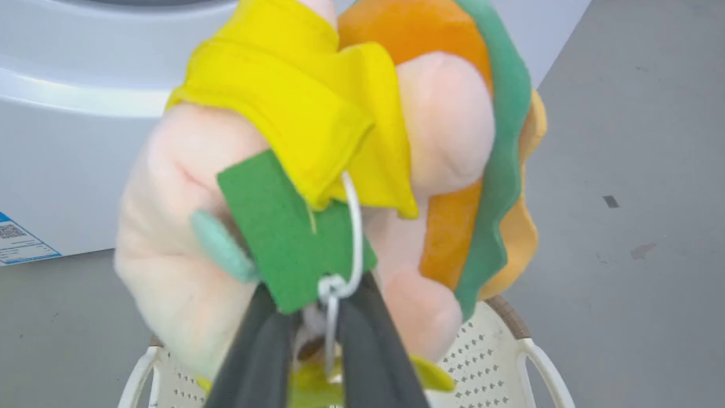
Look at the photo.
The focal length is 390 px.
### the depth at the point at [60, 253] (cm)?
Maybe 42.1 centimeters.

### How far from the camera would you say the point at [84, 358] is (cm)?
40.1 centimeters.

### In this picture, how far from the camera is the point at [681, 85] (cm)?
Around 74.3 centimeters.

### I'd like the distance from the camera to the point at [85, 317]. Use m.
The depth is 0.424 meters.

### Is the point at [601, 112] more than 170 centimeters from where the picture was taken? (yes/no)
No

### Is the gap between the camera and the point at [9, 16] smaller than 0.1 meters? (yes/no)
No

